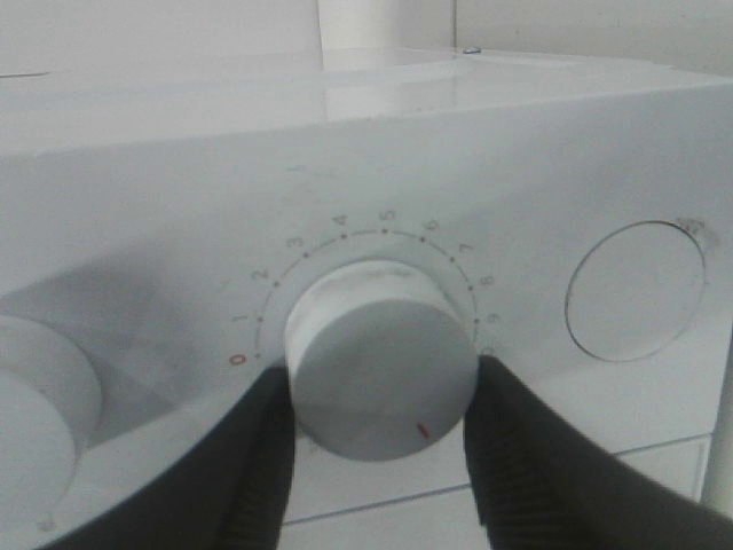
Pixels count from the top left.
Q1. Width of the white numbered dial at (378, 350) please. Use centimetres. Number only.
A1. 4

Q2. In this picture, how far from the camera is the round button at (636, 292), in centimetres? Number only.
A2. 13

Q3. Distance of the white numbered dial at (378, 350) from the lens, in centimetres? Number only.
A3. 11

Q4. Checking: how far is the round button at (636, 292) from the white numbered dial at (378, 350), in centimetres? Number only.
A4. 6

